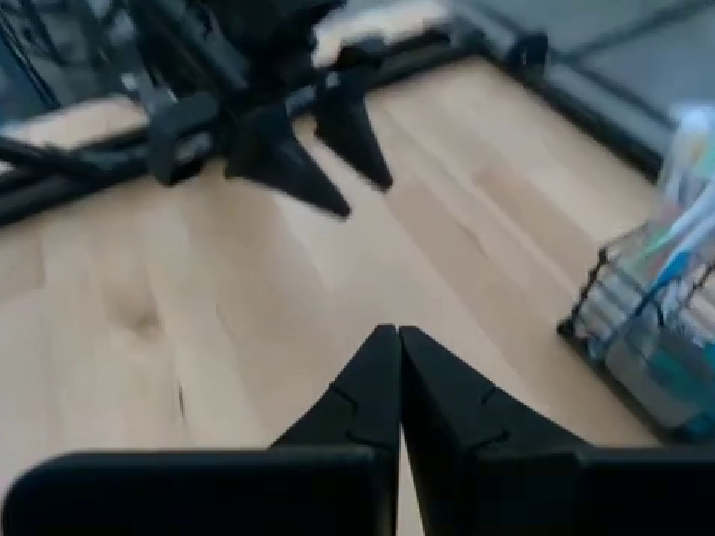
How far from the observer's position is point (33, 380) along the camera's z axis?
397 mm

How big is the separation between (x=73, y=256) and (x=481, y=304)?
1.305 ft

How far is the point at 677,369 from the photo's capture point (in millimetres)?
272

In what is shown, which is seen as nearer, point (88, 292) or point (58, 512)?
point (58, 512)

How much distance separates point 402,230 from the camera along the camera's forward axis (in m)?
0.466

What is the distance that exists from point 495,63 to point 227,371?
506 mm

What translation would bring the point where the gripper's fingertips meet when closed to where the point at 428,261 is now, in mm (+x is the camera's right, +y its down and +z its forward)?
(54, -24, 331)

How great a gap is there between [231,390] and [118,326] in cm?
13.0

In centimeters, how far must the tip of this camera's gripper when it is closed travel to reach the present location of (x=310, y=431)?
5.1

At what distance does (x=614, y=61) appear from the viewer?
6.828 ft

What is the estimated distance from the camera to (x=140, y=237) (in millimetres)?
489

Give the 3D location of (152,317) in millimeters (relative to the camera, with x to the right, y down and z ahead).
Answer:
(-181, 44, 426)

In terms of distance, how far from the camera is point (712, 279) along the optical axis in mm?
403

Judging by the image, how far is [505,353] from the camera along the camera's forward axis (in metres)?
0.378

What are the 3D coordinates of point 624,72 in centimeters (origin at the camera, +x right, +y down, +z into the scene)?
(113.6, -83.2, 202.9)

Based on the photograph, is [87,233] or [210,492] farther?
[87,233]

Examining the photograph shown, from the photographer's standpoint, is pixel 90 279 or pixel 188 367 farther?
pixel 90 279

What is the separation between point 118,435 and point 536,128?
20.02 inches

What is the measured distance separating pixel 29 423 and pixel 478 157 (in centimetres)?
48.0

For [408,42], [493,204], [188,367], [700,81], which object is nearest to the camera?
[188,367]

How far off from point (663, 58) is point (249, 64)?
239.6 cm

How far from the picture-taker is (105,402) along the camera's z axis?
38.0 centimetres

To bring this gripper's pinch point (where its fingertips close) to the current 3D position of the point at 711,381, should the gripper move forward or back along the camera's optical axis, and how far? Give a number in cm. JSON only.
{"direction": "forward", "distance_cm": 15.3}

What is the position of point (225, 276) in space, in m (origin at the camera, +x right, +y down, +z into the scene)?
(-0.122, 0.007, 0.448)

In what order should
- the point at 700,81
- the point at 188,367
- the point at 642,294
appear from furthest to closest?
the point at 700,81 > the point at 188,367 > the point at 642,294

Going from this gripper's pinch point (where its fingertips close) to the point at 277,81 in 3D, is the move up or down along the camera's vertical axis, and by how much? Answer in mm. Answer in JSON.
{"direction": "up", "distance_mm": 129}

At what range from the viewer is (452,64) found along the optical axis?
638 millimetres
